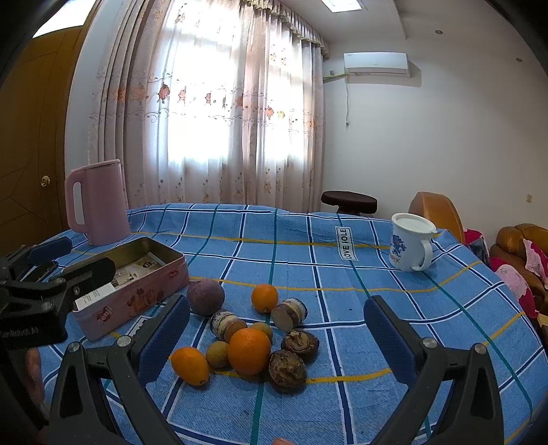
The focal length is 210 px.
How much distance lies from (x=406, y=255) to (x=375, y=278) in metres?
0.087

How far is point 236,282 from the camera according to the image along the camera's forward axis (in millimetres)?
322

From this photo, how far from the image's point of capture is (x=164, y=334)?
75mm

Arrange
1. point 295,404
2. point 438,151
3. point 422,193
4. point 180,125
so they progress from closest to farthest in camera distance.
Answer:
point 295,404, point 180,125, point 422,193, point 438,151

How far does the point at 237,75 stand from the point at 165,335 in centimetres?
166.9

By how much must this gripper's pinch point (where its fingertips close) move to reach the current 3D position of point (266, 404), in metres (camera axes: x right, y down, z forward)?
(-0.009, 0.110, 0.010)

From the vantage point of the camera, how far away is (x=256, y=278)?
1.105ft

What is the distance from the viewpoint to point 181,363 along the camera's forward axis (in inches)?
5.74

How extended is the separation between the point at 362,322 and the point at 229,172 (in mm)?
1450

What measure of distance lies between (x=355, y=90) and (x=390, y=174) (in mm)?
1127

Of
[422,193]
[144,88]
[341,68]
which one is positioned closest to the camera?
[144,88]

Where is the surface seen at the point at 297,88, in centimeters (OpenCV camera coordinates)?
(22.3, -153.7, 180.5)

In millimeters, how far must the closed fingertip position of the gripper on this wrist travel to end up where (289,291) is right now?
185

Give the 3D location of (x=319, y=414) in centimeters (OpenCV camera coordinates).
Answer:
(3.7, 15.2, 12.7)

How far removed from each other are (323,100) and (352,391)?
8.931ft

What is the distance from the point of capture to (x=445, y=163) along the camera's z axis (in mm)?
1659

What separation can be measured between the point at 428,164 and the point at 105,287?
8.742ft

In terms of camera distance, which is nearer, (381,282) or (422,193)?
(381,282)

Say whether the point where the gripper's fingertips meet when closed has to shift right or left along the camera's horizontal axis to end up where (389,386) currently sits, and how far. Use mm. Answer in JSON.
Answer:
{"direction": "right", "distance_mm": 109}

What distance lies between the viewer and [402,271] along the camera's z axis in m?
0.360

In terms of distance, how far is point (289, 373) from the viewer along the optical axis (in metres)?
0.152

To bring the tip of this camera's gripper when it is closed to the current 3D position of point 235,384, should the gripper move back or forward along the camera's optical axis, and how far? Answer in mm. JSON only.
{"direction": "forward", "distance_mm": 29}

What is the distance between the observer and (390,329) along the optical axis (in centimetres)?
7.5

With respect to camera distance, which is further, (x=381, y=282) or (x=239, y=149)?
(x=239, y=149)

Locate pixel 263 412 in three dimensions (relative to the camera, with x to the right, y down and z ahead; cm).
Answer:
(-1.1, 15.0, 13.1)

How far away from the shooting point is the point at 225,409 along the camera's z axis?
0.130 meters

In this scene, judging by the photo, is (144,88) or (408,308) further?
(144,88)
